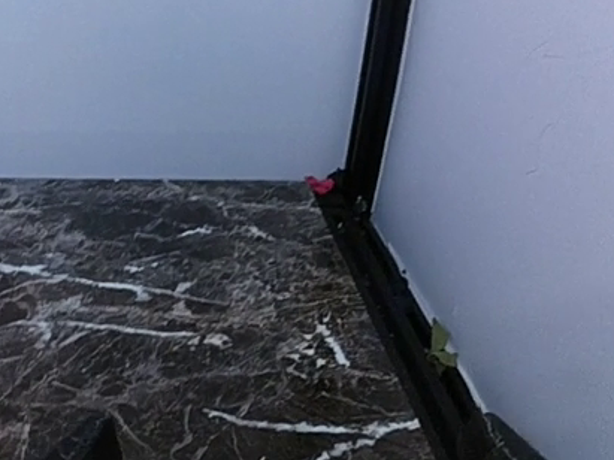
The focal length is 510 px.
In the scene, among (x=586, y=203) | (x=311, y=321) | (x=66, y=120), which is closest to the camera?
(x=586, y=203)

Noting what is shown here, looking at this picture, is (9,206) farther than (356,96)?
No

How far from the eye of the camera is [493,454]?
0.270 feet

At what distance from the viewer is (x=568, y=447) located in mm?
245

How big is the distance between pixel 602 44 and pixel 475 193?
0.500 ft

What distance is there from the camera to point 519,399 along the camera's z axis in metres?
0.296

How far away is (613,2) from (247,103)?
1.167ft

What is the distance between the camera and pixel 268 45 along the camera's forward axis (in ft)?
1.531

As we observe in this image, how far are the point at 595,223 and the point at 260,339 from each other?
206mm

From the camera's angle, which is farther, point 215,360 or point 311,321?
point 311,321

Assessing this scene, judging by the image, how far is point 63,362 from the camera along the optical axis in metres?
0.269

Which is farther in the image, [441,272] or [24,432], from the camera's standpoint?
[441,272]

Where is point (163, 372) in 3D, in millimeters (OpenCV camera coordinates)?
(-81, 83, 278)

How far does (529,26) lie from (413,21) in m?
0.184

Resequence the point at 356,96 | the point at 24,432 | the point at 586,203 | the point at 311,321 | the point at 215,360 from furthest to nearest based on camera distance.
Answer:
1. the point at 356,96
2. the point at 311,321
3. the point at 215,360
4. the point at 586,203
5. the point at 24,432

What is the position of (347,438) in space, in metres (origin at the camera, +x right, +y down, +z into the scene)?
(0.022, 0.111, 0.257)

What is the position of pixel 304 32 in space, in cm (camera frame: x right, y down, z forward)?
(-0.2, -19.0, 46.8)

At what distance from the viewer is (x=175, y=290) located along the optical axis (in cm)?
34.2

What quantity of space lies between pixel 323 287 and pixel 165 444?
0.168 metres

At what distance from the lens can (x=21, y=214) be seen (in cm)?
38.9

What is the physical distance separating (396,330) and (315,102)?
255mm

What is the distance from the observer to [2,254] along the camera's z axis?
1.117 feet

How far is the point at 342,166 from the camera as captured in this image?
55.3 cm
